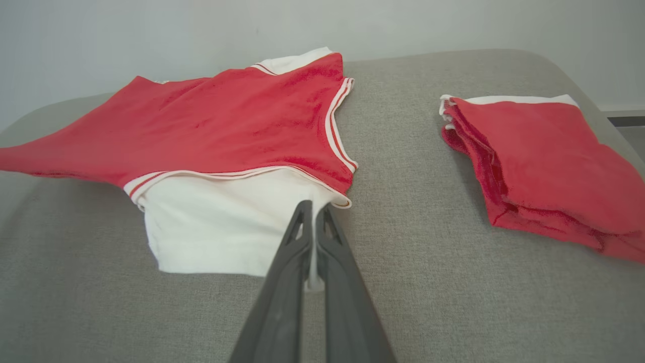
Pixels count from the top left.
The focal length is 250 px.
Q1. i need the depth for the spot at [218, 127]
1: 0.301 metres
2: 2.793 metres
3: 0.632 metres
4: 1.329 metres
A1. 1: 0.301 metres

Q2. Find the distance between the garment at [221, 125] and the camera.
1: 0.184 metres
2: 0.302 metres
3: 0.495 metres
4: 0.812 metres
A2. 2: 0.302 metres

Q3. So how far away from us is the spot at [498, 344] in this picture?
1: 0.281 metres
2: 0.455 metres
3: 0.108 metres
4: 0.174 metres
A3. 4: 0.174 metres

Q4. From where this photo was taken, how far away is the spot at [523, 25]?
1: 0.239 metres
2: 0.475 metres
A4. 2: 0.475 metres

